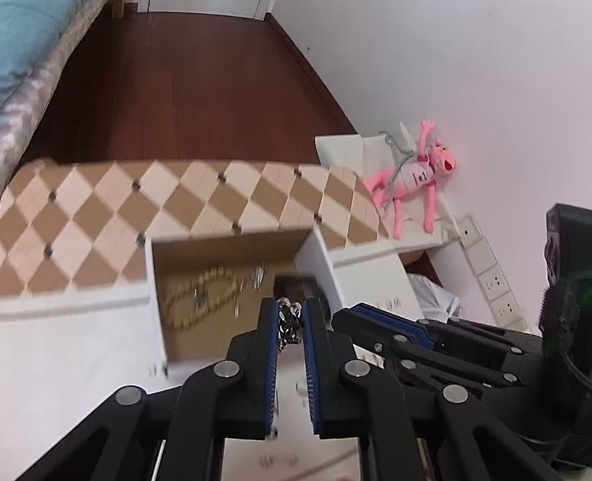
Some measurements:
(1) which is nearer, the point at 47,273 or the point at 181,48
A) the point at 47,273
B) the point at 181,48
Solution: A
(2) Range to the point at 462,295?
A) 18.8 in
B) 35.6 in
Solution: B
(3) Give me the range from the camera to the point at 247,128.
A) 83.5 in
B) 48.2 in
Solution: B
